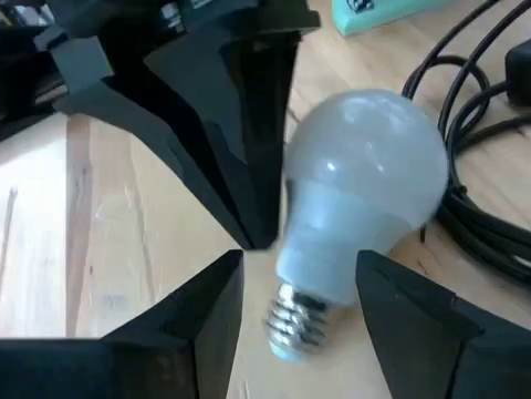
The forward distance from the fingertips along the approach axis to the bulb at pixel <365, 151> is 13 mm.
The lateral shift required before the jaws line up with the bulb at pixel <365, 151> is 20 mm to the right.
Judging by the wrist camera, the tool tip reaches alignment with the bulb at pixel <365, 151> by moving up.
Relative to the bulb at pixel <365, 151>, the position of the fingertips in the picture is lower.
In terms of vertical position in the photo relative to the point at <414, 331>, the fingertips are further up.
